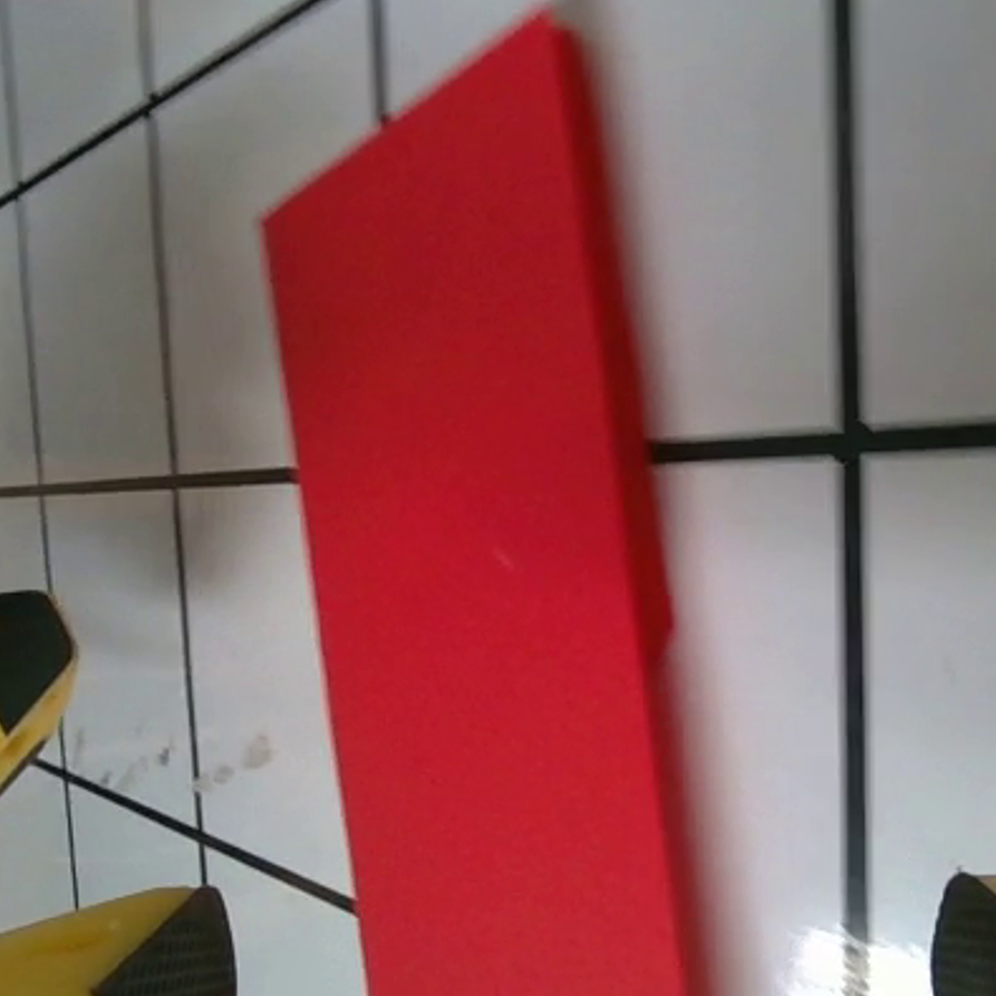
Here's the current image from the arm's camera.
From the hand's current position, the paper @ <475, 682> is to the left.
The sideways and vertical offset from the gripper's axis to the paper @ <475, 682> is 19 millimetres to the left and 31 millimetres down.
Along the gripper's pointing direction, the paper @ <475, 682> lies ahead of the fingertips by 91 millimetres.
